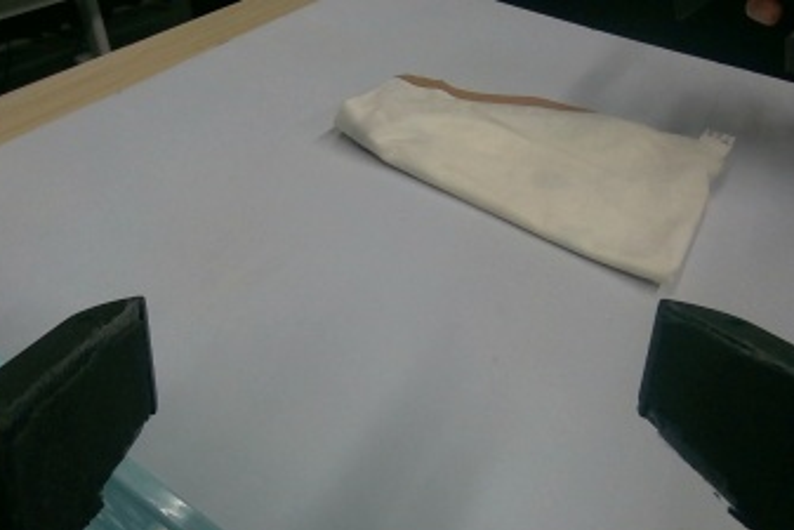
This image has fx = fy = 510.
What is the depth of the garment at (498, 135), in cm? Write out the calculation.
Physical span: about 22.6 cm
Opposite edges: (375, 88), (700, 213)
Span in the image = sqrt((700 - 375)^2 + (213 - 88)^2) = 348 px
Distance from the camera = focal length * physical span / span in the image = 510 * 22.6 / 348 = 33.1 cm
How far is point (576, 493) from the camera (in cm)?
20.5
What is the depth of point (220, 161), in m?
0.334
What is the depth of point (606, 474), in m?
0.211
